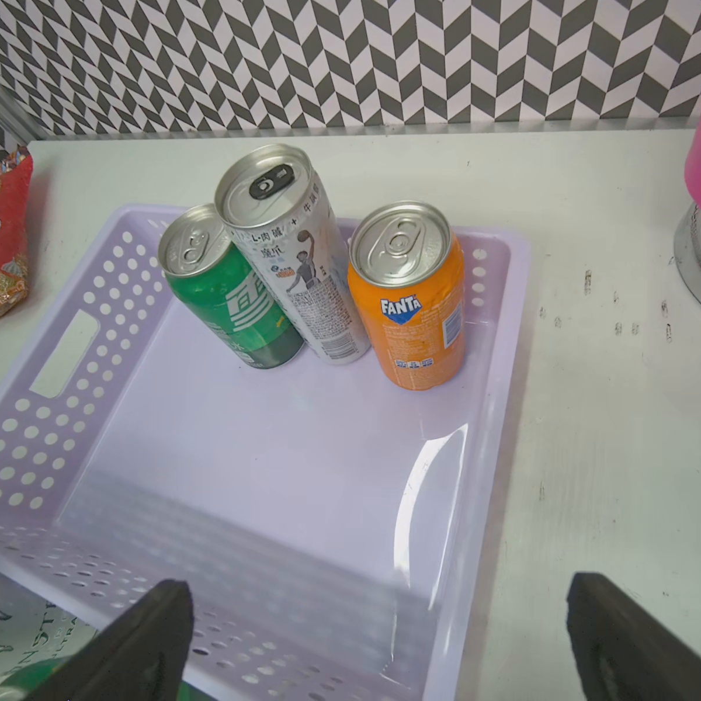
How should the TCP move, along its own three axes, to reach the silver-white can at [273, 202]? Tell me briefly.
Travel 0.043m left, 0.069m up and 0.147m forward.
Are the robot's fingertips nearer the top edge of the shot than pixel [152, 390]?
No.
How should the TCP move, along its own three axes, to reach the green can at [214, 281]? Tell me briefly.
Travel 0.088m left, 0.025m up and 0.171m forward.
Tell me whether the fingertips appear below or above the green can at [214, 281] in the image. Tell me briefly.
In the image, the fingertips are below the green can at [214, 281].
